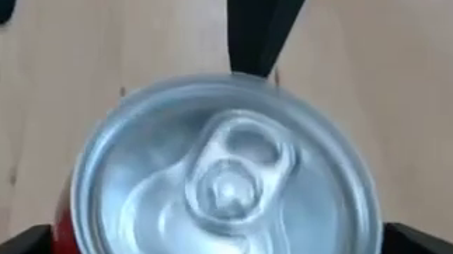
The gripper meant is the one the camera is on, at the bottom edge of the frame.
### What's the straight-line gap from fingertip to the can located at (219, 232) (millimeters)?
27

